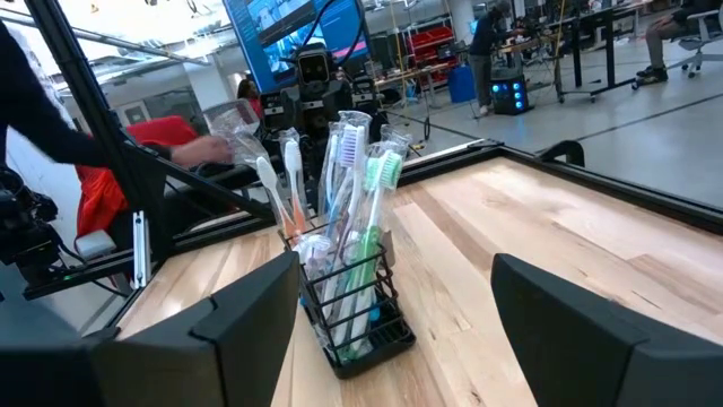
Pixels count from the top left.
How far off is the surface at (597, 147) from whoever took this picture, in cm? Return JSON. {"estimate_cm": 303}
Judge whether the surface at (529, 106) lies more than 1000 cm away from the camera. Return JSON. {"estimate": false}
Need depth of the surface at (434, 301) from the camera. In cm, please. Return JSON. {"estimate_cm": 39}
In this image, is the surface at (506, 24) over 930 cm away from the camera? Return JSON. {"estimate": false}
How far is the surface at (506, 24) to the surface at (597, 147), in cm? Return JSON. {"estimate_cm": 254}
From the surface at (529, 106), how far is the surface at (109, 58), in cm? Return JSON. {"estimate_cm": 543}
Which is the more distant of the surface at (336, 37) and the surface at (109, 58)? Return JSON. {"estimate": "surface at (109, 58)"}
